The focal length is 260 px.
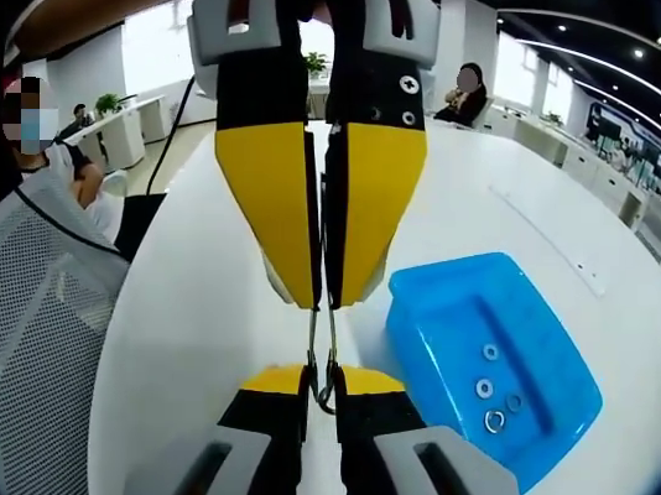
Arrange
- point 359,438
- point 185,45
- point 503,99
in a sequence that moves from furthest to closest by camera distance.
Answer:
point 503,99, point 185,45, point 359,438

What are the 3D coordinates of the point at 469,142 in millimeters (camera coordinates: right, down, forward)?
(426, -319, 675)

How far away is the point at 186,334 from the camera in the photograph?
0.184 meters

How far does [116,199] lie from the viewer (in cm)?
67.9

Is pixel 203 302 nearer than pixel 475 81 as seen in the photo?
Yes

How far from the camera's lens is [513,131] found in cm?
219.5

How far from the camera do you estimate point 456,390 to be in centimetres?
15.5

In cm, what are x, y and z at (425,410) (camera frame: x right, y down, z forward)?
(6.1, 10.4, 13.7)

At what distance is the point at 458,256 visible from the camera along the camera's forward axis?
0.272 m

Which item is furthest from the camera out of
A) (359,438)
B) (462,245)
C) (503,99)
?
(503,99)

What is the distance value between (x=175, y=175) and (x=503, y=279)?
2.727 metres

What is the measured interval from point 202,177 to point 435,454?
47.3 centimetres

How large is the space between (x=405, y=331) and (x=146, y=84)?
5.008 m

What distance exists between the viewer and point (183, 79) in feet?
10.280

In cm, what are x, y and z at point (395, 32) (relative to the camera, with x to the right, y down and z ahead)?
(2.0, -6.4, 5.7)

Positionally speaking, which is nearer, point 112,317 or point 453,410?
point 453,410

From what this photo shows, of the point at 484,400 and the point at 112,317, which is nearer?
the point at 484,400

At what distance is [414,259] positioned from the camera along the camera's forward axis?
0.874 ft

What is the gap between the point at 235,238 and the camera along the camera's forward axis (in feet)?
0.927

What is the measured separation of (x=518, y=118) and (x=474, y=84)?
103.3cm

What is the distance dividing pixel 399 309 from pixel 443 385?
0.061 m

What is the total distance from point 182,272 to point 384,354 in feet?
0.676

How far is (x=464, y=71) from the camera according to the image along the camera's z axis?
1.568 m
